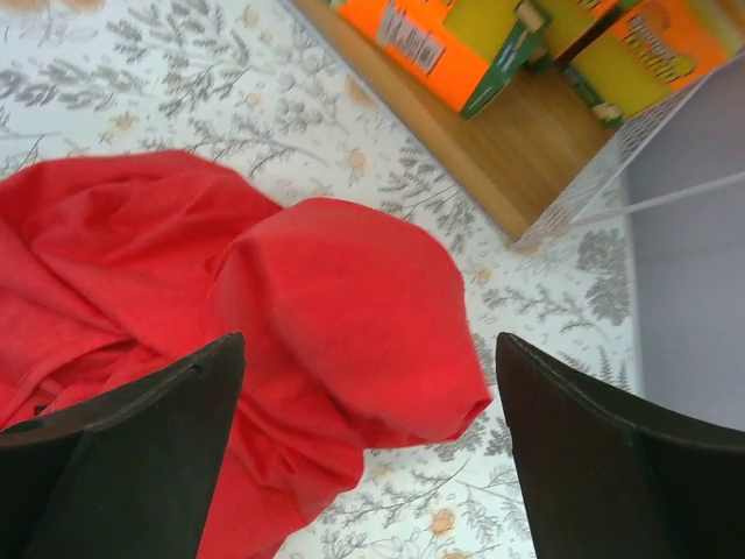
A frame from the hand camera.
Q1. Relative to the hand, does the red cloth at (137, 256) fall on the left or right?
A. right
B. left
A1. B

Q2. Give the along-axis distance from the fingertip plane to the red cloth.
A. 7 inches
B. 5 inches
A2. B

